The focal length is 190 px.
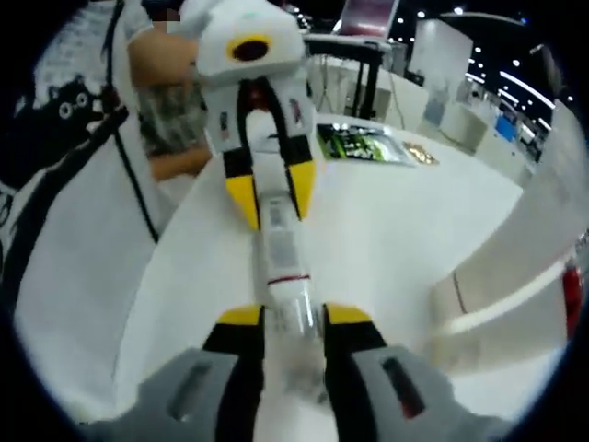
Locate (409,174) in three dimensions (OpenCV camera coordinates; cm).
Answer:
(16.8, -6.6, 24.0)

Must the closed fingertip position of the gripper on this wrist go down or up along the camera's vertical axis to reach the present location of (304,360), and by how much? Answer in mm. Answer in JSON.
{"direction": "down", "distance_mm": 39}

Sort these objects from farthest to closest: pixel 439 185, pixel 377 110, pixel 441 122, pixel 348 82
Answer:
pixel 441 122
pixel 377 110
pixel 348 82
pixel 439 185

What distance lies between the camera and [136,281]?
0.123 m

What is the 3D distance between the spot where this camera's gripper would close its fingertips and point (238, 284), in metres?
0.056

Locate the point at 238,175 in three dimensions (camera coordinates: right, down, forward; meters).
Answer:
(-0.043, -0.034, 0.141)

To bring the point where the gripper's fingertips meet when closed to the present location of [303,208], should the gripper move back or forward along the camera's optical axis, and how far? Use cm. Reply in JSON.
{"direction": "forward", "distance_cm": 3.0}

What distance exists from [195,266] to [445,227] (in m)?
0.271

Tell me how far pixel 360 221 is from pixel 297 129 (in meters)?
0.104

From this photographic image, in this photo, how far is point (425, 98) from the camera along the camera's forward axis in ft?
4.102

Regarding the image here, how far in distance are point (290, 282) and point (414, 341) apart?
113 mm

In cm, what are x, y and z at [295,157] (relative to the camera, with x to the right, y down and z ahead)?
(0.1, -4.8, 14.5)

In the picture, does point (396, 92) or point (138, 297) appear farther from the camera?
point (396, 92)

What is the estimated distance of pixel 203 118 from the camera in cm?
53.3

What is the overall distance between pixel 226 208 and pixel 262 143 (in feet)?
0.437

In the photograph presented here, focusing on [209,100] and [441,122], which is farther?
[441,122]

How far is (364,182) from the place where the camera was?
220 millimetres

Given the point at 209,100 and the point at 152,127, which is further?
the point at 152,127

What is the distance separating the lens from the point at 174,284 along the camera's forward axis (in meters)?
0.132

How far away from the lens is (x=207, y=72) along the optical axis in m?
0.097

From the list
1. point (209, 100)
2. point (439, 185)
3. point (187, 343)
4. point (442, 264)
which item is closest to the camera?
point (187, 343)

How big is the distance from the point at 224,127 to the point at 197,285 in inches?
5.05

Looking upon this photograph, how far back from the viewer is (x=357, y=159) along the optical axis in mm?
250

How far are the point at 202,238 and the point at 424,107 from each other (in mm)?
2094

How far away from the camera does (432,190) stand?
22.2cm

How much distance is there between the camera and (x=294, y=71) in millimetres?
125

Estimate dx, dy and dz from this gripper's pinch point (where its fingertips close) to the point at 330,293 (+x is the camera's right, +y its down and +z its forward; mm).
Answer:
(16, 0, 9)
